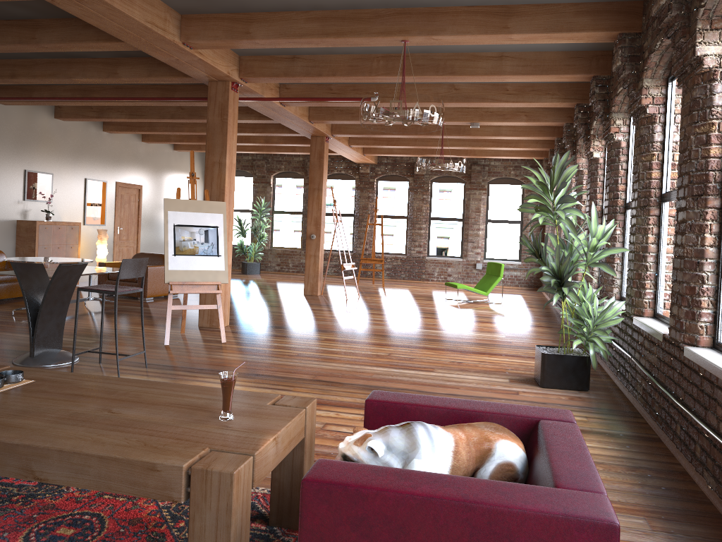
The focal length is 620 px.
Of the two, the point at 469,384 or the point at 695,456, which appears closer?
the point at 695,456

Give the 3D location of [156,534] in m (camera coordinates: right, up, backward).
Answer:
(-0.84, -1.21, -2.58)

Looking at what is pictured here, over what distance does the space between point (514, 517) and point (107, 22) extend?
5553mm

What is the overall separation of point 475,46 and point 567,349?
342cm

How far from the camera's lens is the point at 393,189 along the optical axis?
16.9m

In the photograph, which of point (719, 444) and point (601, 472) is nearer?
point (719, 444)

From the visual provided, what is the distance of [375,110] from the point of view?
564cm

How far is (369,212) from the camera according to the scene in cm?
1681

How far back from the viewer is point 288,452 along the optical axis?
2.42 metres

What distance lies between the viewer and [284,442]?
237 centimetres

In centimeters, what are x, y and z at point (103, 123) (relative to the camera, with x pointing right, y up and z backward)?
(-537, 247, -1305)

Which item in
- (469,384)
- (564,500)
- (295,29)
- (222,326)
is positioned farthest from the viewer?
(222,326)

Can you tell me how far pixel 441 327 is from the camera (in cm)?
880

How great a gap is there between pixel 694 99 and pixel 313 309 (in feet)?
23.1

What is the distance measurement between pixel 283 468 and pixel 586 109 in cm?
704

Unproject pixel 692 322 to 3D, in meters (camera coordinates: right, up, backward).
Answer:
(2.07, -0.50, -3.90)

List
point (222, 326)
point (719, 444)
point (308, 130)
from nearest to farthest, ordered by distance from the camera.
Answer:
point (719, 444) < point (222, 326) < point (308, 130)

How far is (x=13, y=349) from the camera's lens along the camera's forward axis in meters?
6.05

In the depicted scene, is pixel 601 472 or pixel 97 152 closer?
pixel 601 472

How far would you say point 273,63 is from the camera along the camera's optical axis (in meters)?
7.62

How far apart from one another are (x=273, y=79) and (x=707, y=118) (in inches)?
204

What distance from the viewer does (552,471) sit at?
1.93 m

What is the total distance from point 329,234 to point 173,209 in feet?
34.0
